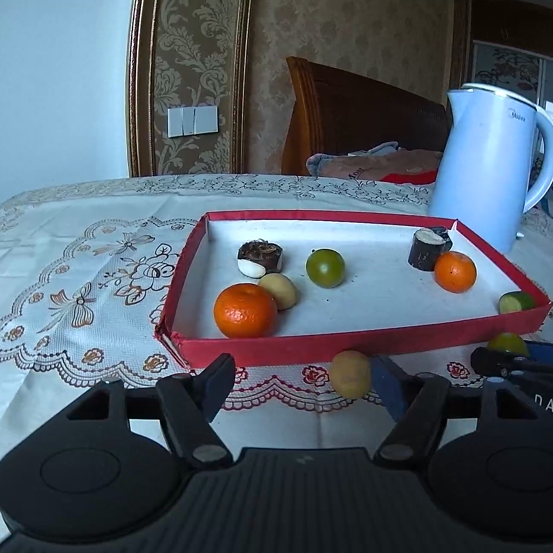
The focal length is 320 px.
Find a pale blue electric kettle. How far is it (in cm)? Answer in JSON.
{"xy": [483, 175], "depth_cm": 36.5}
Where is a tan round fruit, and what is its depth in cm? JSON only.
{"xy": [350, 371], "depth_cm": 17.8}
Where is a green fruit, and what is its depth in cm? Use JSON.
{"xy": [324, 266], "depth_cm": 26.9}
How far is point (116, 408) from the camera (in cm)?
7.2
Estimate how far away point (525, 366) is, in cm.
14.1
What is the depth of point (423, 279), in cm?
30.7
